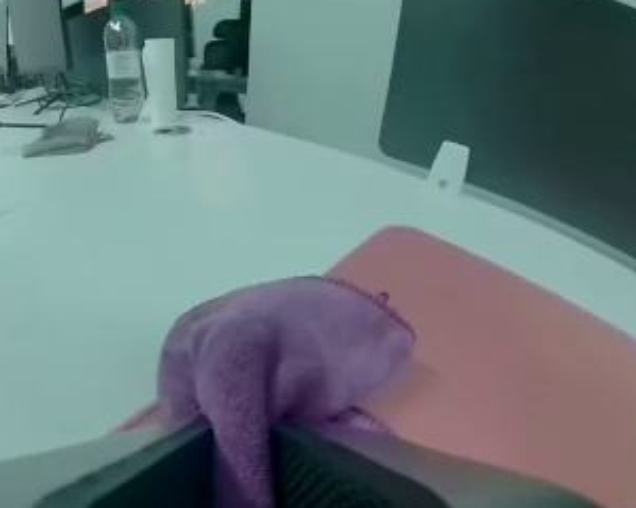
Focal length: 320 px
Please identify which of the spot at pixel (183, 126) and the spot at pixel (254, 443) is nearest the camera.

spot at pixel (254, 443)

Find how much deeper the spot at pixel (475, 356) is than the cloth near (262, 360) in this image. Give it in centimetres. A rough figure will do.

7

How much further from the lens than the spot at pixel (58, 419) is the spot at pixel (415, 79), in centimetres? A rough figure will do.

25

Is the spot at pixel (496, 128) more remote from the camera than the spot at pixel (24, 100)?

No.

What's the 3D distance the cloth near (262, 360) to the spot at pixel (496, 128), in centimetres? A rough figure will do.

36

how far is it the spot at pixel (183, 126) to the spot at pixel (58, 419)
Give it in centimetres. A rough figure will do.

51

